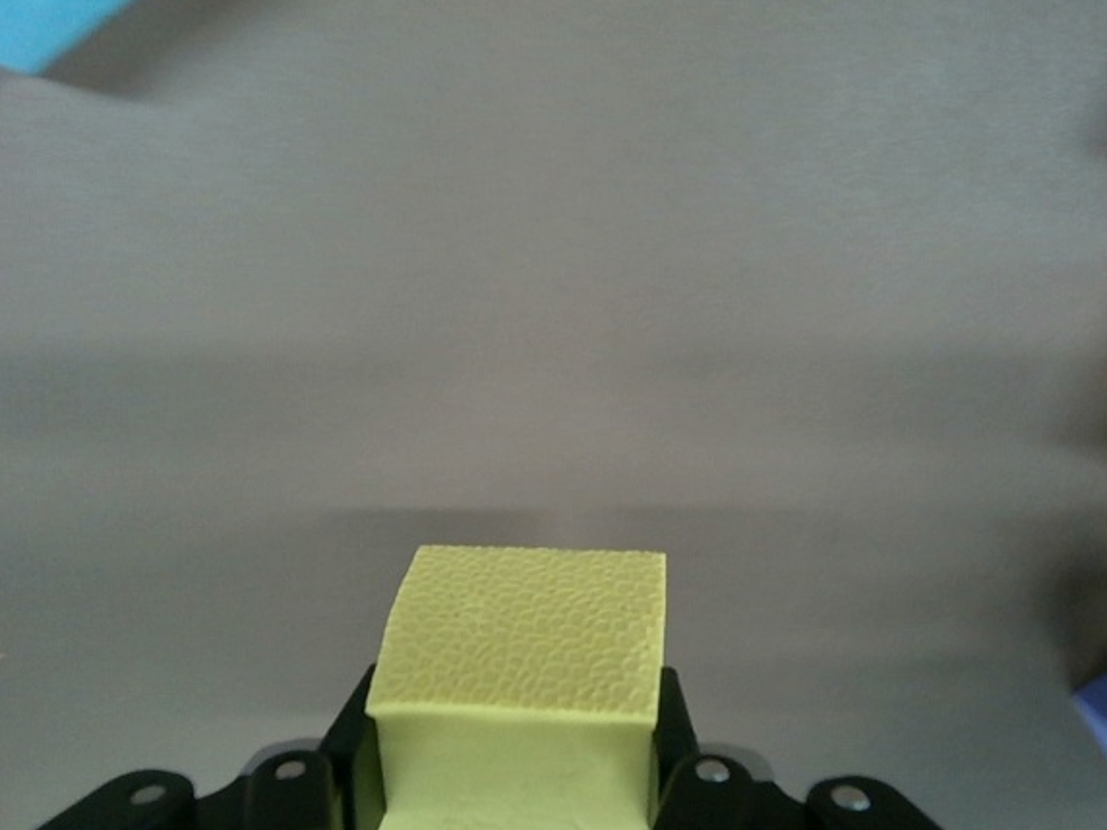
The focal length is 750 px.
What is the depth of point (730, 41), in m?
0.226
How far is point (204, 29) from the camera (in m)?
0.222
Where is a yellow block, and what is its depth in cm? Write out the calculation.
Position in the image: (517, 635)
Opposite edges: (374, 724), (654, 728)
Apparent size = sqrt((654 - 374)^2 + (728 - 724)^2) = 280 px
Real size ≈ 5.1 cm
Depth = focal length * real size / apparent size = 750 * 5.1 / 280 = 13.7 cm
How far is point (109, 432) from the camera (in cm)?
25.3
